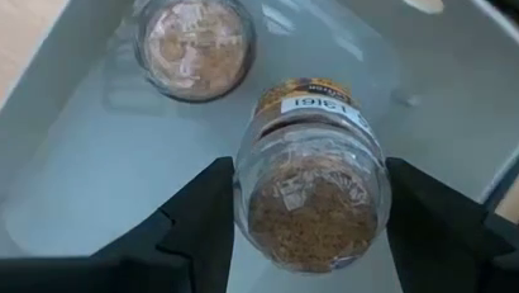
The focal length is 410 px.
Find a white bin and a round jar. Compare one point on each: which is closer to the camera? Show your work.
White bin: pixel (75, 168), depth ≈ 18.9 cm
Round jar: pixel (196, 32), depth ≈ 12.5 cm
Comparison: 12.5 < 18.9
Closer to the camera: round jar
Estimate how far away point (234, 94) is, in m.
0.191
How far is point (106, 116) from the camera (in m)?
0.186
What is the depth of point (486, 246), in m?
0.062
